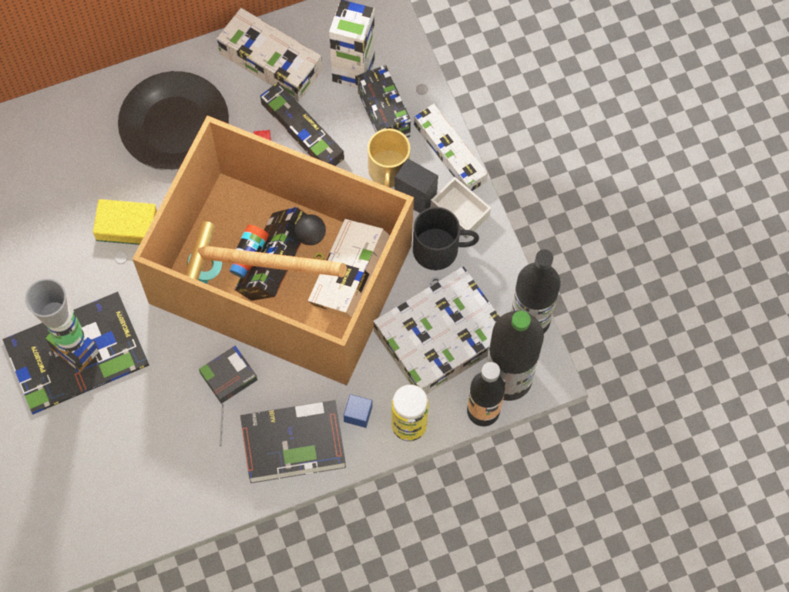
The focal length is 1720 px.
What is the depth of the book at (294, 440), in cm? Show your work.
True size: about 17.1 cm
Endpoints: (245, 449), (341, 433)
Size in pixels = sqrt((341 - 245)^2 + (449 - 433)^2) = 97 px
Depth = focal length * true size / size in pixels = 1720 * 17.1 / 97 = 303.2 cm
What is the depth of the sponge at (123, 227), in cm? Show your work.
True size: about 7.9 cm
Endpoints: (122, 243), (126, 201)
Size in pixels = sqrt((126 - 122)^2 + (243 - 201)^2) = 42 px
Depth = focal length * true size / size in pixels = 1720 * 7.9 / 42 = 323.5 cm
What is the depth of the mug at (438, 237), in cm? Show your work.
True size: about 10.9 cm
Endpoints: (416, 260), (457, 219)
Size in pixels = sqrt((457 - 416)^2 + (260 - 219)^2) = 58 px
Depth = focal length * true size / size in pixels = 1720 * 10.9 / 58 = 323.2 cm
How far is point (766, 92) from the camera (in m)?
4.253
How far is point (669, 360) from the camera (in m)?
4.004
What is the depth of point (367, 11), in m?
3.161
